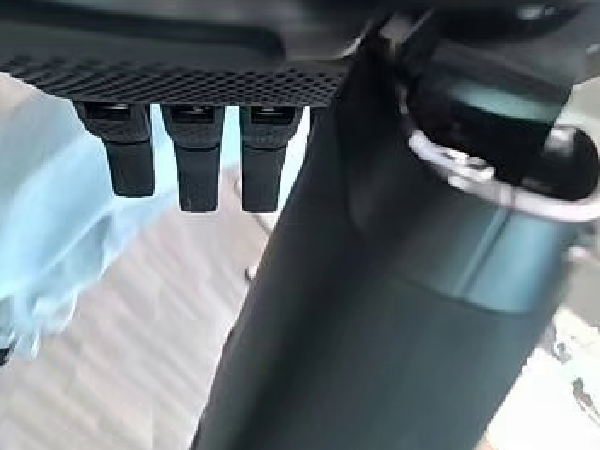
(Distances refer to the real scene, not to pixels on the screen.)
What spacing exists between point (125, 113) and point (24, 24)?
0.08m

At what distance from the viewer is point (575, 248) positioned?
6.7 cm

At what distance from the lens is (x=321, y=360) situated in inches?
2.91

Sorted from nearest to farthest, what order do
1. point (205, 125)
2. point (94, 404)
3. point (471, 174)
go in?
point (471, 174), point (205, 125), point (94, 404)

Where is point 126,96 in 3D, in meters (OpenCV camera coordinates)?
(-0.030, -0.023, 0.088)

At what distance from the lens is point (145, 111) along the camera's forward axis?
14.0 centimetres

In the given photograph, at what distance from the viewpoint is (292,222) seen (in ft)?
0.24

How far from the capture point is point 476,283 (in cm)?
6.4

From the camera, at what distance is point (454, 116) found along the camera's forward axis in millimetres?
64

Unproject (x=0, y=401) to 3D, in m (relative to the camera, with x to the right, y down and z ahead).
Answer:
(-0.510, 0.300, 0.855)

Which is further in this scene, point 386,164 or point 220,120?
point 220,120

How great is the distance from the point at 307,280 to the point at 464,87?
0.03 metres

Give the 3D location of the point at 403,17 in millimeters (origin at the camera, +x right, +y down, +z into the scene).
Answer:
(12, -25, 63)

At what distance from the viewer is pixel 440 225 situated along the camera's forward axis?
0.06 metres

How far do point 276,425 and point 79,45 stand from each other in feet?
0.19

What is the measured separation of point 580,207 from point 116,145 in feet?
0.41

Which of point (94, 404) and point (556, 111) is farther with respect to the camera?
point (94, 404)

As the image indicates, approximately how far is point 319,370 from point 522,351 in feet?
0.09

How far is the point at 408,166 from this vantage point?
0.208ft

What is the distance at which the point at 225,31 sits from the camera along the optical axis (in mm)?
63

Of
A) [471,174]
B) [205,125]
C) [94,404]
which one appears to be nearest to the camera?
[471,174]

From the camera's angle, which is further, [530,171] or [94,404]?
[94,404]
